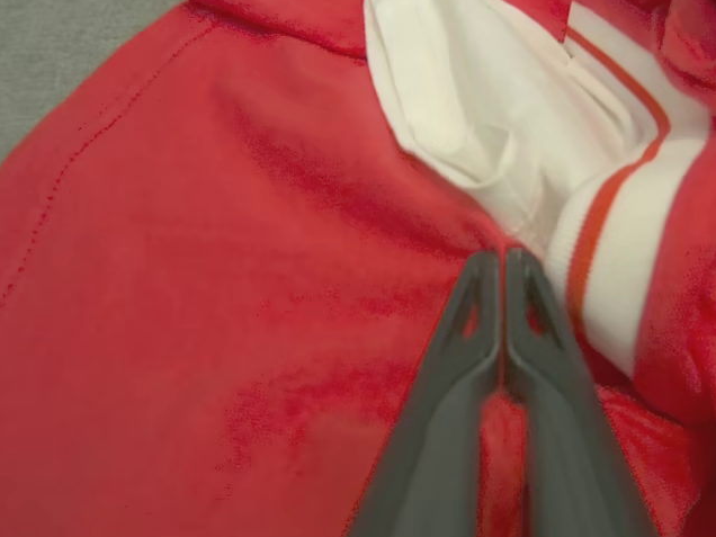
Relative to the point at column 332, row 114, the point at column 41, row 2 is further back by 0.061m.
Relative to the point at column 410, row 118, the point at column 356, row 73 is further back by 0.023m.
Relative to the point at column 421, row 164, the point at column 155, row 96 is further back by 0.037m.
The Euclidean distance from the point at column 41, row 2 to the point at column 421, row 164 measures 0.166m.
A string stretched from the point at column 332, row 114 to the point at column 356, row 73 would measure 0.021m.
